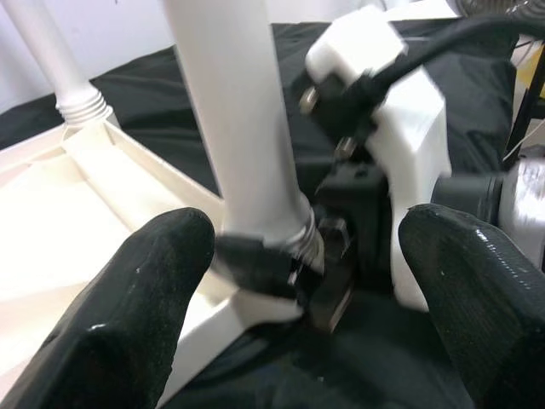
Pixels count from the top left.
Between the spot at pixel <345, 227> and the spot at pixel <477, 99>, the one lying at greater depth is the spot at pixel <477, 99>.
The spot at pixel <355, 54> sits 11.2 cm from the camera.
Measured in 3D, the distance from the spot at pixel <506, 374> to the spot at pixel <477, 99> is 34.4 cm.
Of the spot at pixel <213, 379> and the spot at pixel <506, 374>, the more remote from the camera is the spot at pixel <213, 379>.
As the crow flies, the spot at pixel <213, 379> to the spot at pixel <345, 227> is 9.8 cm.
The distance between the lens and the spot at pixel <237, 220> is 16.3 cm.
